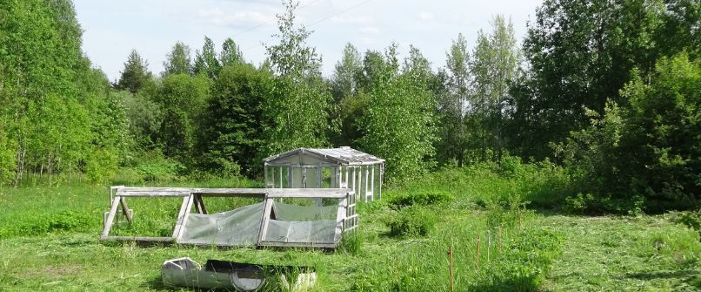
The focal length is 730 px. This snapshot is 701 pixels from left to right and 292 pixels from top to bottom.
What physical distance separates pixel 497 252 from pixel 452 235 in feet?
6.87

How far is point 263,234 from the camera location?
13.7 metres

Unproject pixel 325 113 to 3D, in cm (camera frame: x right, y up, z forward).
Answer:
(-99, 127, 2858)

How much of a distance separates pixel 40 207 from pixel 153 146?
30.8m

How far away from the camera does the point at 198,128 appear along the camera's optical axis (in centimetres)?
3825

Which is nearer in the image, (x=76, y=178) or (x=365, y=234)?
(x=365, y=234)

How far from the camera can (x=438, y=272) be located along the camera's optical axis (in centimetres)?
920

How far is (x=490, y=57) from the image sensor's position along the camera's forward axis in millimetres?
48260

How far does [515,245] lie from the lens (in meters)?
11.8

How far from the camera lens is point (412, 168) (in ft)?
97.1

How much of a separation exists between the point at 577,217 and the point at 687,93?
15.1ft

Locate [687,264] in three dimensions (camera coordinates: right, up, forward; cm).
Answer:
(460, -161, 1029)

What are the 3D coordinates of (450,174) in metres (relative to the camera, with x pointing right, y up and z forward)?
(4.21, -1.20, 31.01)

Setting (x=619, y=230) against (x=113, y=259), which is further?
(x=619, y=230)

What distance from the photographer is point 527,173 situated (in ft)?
91.7

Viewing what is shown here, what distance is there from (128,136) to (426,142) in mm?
20688

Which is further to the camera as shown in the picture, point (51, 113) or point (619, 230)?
point (51, 113)

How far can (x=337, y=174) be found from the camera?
73.2 ft

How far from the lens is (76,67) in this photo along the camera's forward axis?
44.3m

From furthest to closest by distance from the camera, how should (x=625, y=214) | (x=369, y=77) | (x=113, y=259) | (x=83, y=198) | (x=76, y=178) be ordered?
(x=369, y=77), (x=76, y=178), (x=83, y=198), (x=625, y=214), (x=113, y=259)

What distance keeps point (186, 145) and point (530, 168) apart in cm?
2499

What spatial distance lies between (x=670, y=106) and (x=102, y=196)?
55.7 feet

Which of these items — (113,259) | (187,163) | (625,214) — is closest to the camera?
(113,259)
